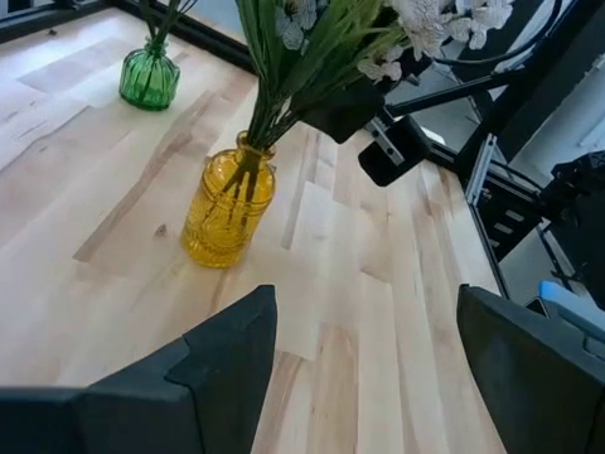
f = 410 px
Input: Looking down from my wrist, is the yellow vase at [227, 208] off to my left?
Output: yes
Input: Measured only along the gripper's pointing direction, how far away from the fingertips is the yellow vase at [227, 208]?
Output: 22.8 cm
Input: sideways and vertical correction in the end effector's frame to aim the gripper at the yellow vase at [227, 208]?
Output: left 9.9 cm / down 4.2 cm
